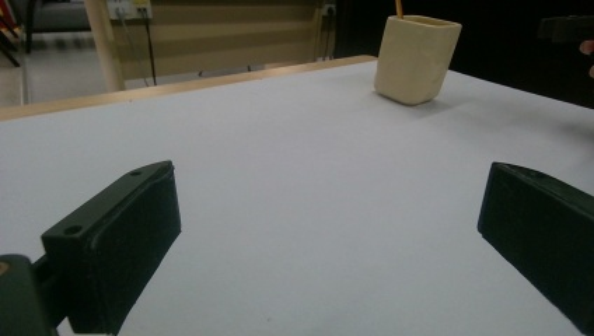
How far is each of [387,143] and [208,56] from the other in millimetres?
1492

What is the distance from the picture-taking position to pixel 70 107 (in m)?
0.403

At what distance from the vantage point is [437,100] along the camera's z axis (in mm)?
483

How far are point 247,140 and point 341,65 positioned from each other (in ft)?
1.387

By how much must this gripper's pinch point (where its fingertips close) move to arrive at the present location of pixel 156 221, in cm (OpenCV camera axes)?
(-4.7, 1.2, -3.1)

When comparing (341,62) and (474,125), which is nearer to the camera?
(474,125)

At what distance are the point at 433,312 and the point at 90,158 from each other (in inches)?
11.87

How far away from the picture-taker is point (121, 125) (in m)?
0.334

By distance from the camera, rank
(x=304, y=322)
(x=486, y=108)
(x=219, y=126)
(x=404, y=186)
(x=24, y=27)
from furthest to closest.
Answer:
1. (x=24, y=27)
2. (x=486, y=108)
3. (x=219, y=126)
4. (x=404, y=186)
5. (x=304, y=322)

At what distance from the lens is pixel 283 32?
5.984 ft

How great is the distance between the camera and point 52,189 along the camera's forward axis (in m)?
0.238

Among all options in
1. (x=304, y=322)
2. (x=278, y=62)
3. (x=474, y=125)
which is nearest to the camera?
(x=304, y=322)

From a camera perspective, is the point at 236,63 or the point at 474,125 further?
the point at 236,63

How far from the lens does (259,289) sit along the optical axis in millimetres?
181

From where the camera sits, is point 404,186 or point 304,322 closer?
point 304,322

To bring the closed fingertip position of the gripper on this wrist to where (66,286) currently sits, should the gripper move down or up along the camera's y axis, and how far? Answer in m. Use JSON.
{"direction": "down", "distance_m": 0.021}

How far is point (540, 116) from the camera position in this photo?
454mm

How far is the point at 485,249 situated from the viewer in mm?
222

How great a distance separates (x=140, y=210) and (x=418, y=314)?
0.547 feet

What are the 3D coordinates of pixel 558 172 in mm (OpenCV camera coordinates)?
(280, 5, 323)

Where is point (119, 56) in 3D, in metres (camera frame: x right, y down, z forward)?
(-0.800, -0.504, 1.361)

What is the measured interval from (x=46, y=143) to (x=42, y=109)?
0.462 ft

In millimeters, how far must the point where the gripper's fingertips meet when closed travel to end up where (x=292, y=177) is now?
168

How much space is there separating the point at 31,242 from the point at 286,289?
6.58 inches

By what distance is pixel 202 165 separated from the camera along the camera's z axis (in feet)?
0.928

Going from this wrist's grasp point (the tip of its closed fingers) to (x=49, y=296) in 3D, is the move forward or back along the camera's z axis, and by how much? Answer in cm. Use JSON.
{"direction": "back", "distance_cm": 5.6}

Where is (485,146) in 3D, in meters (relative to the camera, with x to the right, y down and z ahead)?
(0.225, -0.026, 0.361)
